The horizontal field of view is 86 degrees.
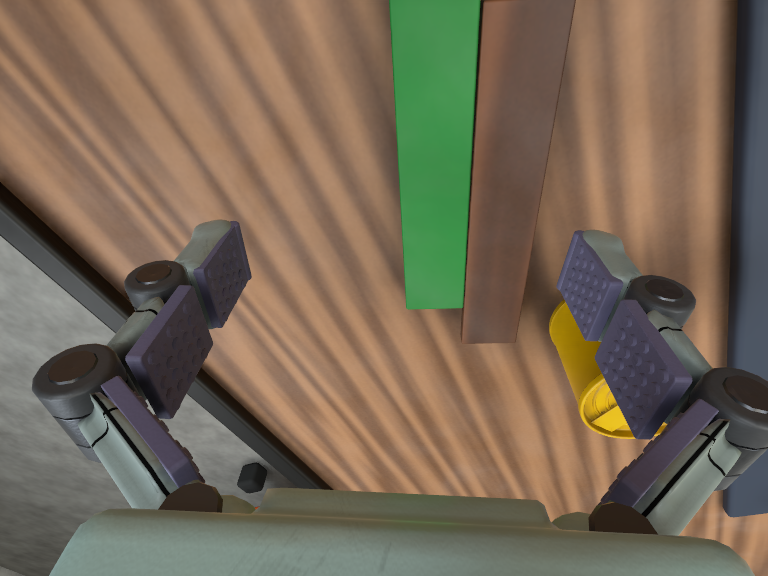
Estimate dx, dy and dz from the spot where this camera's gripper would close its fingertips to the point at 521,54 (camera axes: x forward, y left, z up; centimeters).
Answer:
(0.5, -4.1, 6.9)

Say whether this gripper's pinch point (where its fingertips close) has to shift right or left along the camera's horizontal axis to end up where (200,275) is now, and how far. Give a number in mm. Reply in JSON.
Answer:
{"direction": "left", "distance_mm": 57}

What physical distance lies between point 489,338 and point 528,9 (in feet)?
0.499

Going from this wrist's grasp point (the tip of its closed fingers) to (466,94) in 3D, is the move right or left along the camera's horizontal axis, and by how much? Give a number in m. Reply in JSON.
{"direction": "right", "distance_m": 0.024}

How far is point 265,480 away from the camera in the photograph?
2.117 metres

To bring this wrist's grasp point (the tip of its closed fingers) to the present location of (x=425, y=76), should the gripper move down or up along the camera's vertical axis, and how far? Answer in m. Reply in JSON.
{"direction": "up", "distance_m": 0.065}

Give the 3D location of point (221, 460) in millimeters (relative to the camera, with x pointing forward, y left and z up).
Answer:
(2014, 791, -840)

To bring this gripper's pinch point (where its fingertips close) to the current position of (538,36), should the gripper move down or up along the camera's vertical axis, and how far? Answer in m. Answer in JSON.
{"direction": "up", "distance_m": 0.074}

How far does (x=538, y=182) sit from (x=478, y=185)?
25mm

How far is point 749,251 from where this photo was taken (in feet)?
0.646

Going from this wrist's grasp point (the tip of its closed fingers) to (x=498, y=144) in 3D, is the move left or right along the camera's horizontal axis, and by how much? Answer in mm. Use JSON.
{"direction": "right", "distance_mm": 39}

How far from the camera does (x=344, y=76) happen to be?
0.169m

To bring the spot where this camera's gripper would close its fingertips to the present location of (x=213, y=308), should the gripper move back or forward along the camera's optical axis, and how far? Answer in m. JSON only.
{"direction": "back", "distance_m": 0.019}

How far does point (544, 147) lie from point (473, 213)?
0.125ft

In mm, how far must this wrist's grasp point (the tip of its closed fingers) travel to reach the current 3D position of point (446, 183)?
52

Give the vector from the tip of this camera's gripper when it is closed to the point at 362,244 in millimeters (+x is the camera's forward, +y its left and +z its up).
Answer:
(79, 18, 11)

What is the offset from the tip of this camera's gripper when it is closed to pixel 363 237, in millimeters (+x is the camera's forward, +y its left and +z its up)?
(77, 17, 15)

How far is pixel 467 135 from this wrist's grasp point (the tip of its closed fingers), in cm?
5.9

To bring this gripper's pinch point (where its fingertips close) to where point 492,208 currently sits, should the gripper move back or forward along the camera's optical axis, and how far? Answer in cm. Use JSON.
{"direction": "forward", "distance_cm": 4.1}

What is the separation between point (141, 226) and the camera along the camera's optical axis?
218 millimetres
